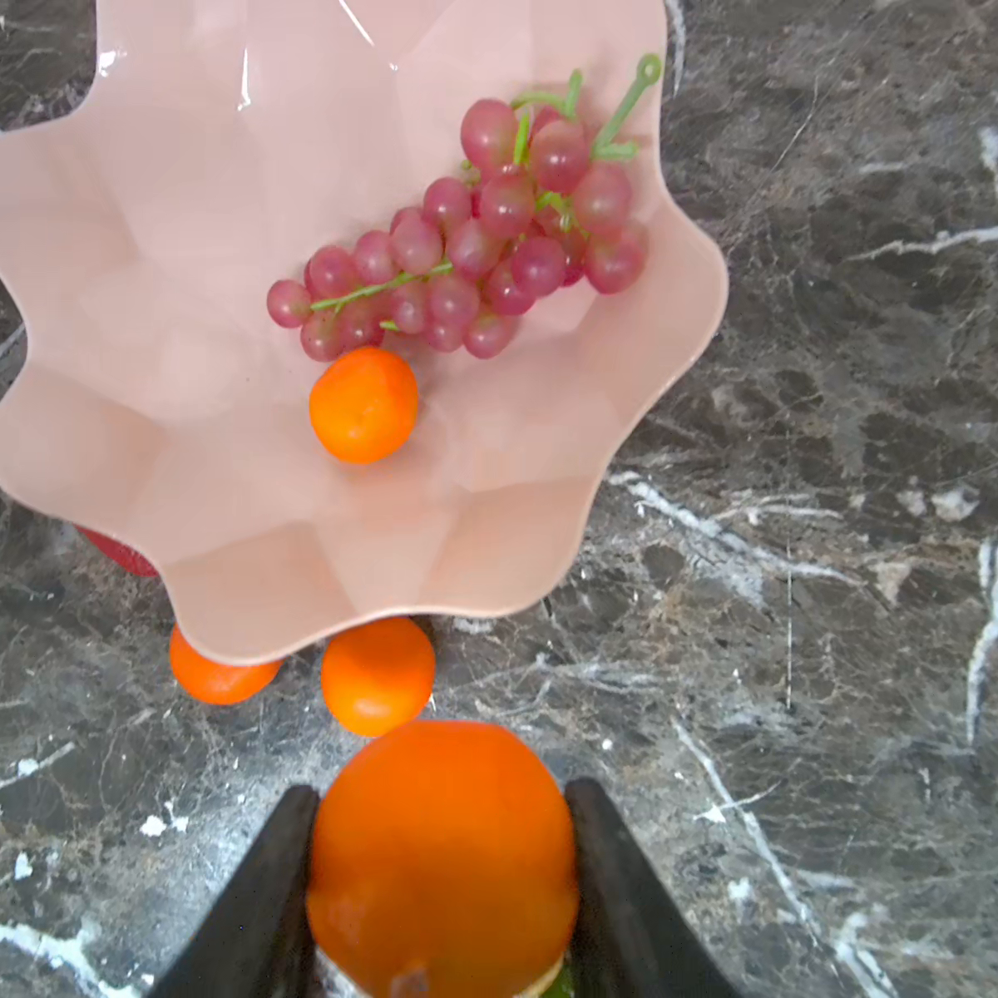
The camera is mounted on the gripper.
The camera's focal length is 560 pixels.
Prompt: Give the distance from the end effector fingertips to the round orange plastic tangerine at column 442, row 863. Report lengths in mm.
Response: ~20 mm

